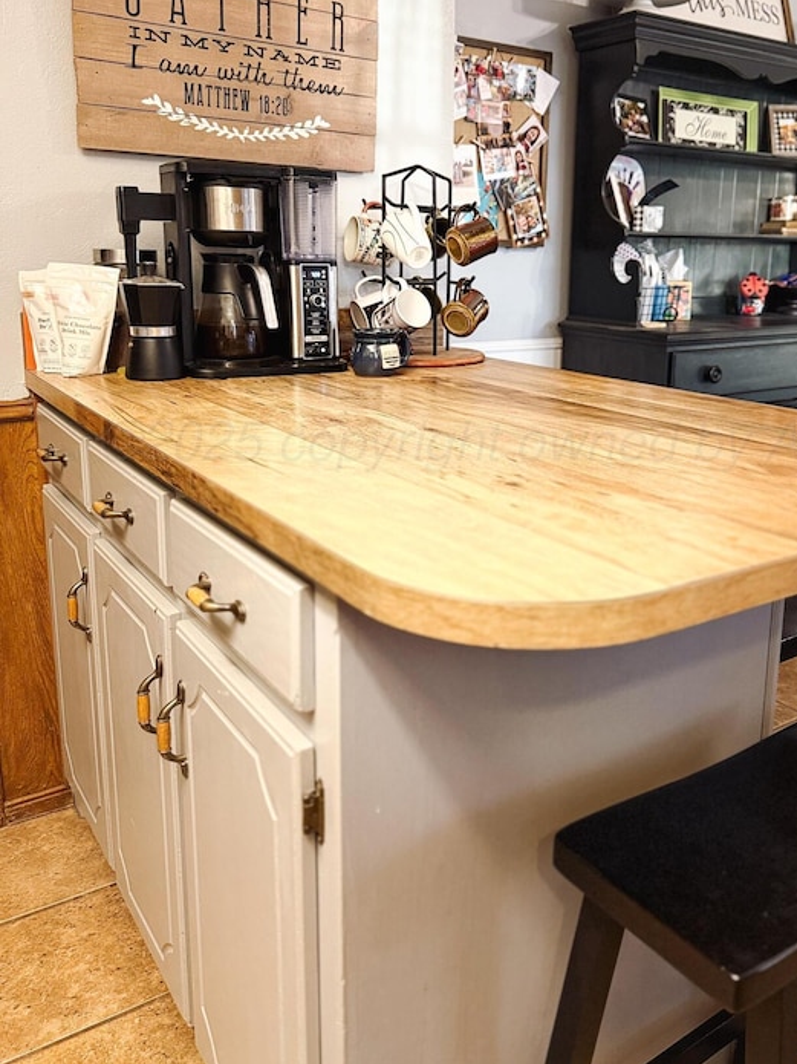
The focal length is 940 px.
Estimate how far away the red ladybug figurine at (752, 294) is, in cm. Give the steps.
Edge pixels: (754, 272), (754, 316)
Actual span ≈ 17.1 cm
Apparent span = 316 - 272 = 44 px
Distance from the camera = focal length · actual span / apparent span = 940 · 17.1 / 44 = 365.3 cm
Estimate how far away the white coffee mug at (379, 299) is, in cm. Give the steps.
Edge pixels: (374, 275), (374, 330)
Actual span ≈ 11.8 cm
Apparent span = 330 - 275 = 55 px
Distance from the camera = focal length · actual span / apparent span = 940 · 11.8 / 55 = 201.7 cm
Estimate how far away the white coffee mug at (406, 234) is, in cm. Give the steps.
Edge pixels: (395, 206), (415, 271)
Actual span ≈ 14.3 cm
Apparent span = √((415 - 395)² + (271 - 206)²) = 68 px
Distance from the camera = focal length · actual span / apparent span = 940 · 14.3 / 68 = 197.7 cm
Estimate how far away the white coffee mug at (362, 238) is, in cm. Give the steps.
Edge pixels: (372, 202), (372, 265)
Actual span ≈ 13.8 cm
Apparent span = 265 - 202 = 63 px
Distance from the camera = focal length · actual span / apparent span = 940 · 13.8 / 63 = 205.9 cm
